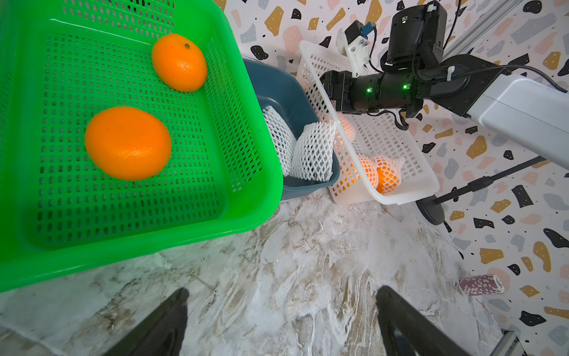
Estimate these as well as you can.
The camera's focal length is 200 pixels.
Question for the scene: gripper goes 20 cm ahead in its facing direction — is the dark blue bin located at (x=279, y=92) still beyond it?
yes
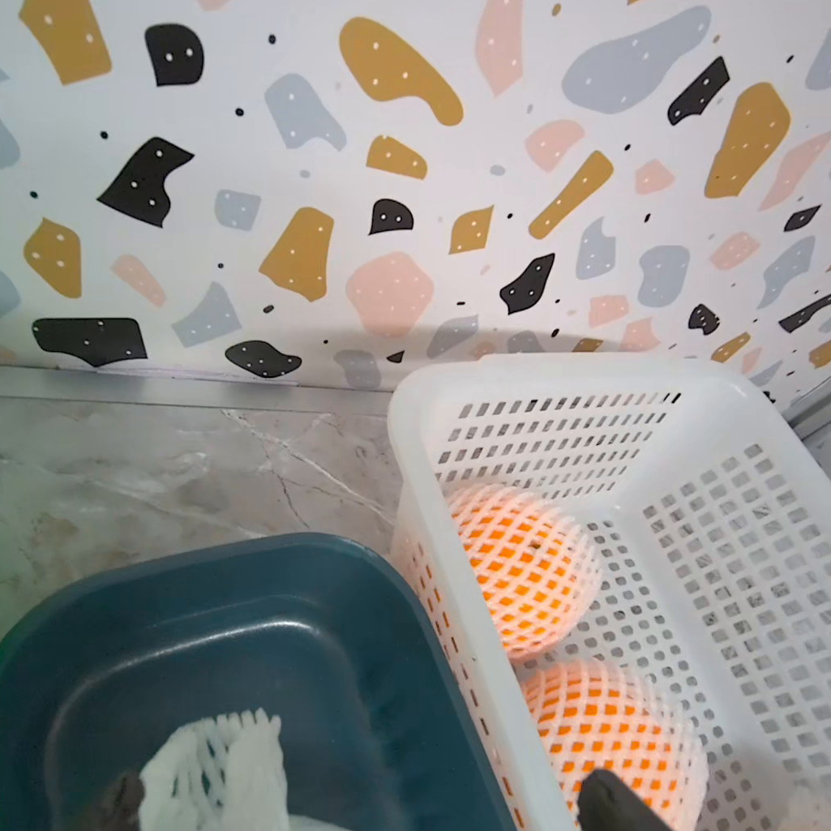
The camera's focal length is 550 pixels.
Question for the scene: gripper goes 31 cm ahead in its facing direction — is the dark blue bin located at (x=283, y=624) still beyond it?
no
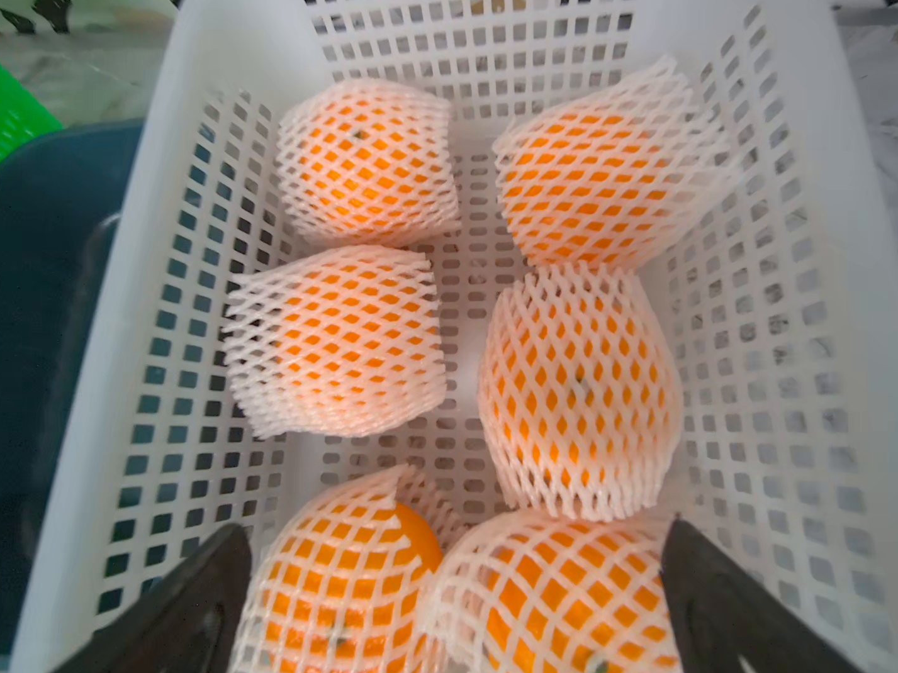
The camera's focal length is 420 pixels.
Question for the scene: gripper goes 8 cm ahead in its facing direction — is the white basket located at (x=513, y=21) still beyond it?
yes
